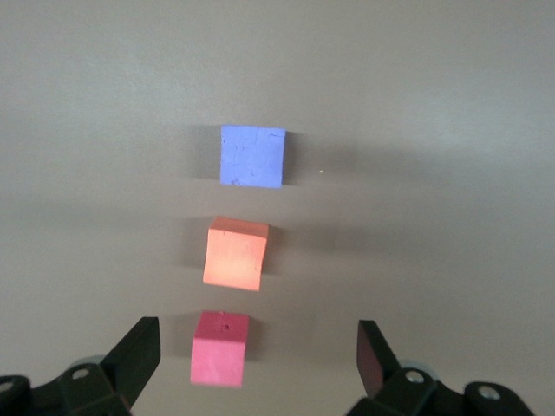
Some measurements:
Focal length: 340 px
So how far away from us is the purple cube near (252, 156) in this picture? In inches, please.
It's about 13.1 in away.

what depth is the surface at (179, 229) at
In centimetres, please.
Close to 40.5 cm.

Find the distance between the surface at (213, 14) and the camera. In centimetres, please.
The camera is 35.0 cm from the surface at (213, 14).

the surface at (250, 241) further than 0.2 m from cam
Yes

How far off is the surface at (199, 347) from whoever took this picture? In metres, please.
Approximately 0.380 m.

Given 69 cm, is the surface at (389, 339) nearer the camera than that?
Yes

